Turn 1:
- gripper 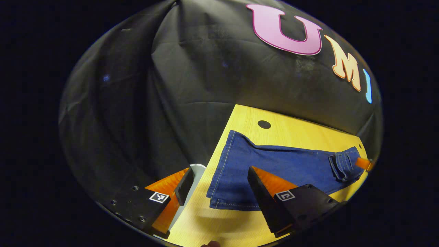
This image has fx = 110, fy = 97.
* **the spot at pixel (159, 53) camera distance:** 33.3cm.
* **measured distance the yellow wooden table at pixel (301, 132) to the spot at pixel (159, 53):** 72.0cm.
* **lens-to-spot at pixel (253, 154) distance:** 26.0cm.
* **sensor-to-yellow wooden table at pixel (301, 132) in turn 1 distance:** 35.4cm.
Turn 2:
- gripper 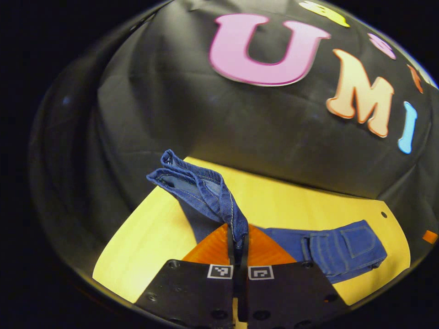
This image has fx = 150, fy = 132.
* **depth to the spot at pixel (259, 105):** 33.9cm.
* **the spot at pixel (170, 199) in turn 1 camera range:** 6.4cm.
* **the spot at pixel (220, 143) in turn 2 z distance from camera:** 45.1cm.
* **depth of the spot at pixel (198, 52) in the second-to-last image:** 33.2cm.
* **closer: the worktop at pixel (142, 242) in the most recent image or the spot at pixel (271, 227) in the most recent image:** The worktop at pixel (142, 242) in the most recent image.
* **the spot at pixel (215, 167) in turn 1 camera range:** 24.1cm.
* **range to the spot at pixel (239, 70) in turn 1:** 36.3cm.
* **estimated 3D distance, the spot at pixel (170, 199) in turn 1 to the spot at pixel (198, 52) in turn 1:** 48.0cm.
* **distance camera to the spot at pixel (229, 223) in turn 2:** 12.7cm.
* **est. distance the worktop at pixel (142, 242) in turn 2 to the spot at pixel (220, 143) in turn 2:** 37.8cm.
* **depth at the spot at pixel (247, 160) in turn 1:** 24.9cm.
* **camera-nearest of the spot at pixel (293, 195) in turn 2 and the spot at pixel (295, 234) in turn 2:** The spot at pixel (295, 234) in turn 2.
